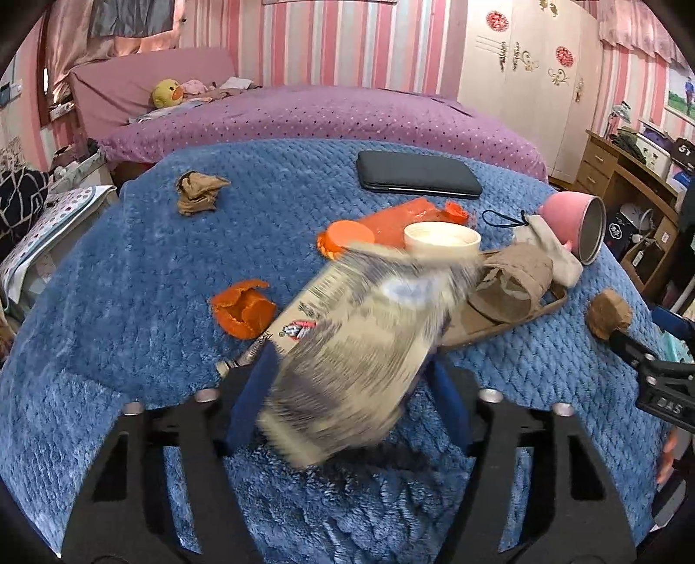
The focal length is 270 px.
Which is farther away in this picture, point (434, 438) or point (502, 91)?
point (502, 91)
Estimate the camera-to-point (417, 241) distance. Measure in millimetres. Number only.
184
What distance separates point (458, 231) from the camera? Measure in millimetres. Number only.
198
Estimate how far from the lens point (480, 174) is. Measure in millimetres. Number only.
331
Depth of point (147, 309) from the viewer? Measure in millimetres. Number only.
151
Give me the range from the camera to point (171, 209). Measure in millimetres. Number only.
236
